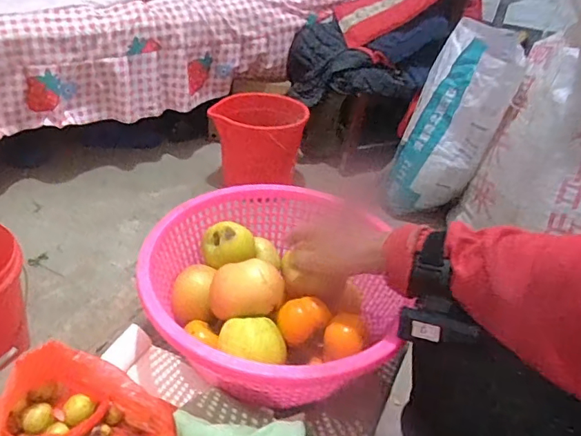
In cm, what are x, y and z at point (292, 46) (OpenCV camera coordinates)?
(0.4, -58.2, 162.8)

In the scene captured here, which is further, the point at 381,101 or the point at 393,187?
the point at 381,101

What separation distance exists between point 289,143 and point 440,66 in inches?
17.47

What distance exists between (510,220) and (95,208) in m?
1.099

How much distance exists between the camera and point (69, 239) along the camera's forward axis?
1271mm

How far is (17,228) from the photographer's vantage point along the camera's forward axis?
1.252 m

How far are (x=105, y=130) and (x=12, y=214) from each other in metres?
0.453

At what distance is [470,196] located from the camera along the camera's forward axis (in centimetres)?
131.7

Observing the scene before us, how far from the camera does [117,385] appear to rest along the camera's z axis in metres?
0.484

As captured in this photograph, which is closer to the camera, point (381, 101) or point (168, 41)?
point (168, 41)

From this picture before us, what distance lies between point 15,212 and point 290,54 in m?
0.998

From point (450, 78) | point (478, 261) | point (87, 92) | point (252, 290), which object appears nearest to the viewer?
point (478, 261)

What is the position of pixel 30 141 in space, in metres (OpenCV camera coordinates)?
(-0.852, -0.248, 1.506)

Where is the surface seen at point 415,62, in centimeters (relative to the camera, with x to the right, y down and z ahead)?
(37.4, -47.2, 149.4)

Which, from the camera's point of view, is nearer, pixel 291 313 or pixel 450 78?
pixel 291 313

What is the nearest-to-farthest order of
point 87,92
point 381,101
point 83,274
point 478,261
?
1. point 478,261
2. point 83,274
3. point 87,92
4. point 381,101

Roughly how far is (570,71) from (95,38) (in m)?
1.171

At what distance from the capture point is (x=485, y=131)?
124.0cm

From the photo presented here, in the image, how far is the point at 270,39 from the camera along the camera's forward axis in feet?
5.219

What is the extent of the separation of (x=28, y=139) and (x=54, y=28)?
414mm

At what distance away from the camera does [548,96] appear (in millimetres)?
1107

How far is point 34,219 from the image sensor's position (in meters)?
1.292

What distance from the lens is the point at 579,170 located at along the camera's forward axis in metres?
1.085
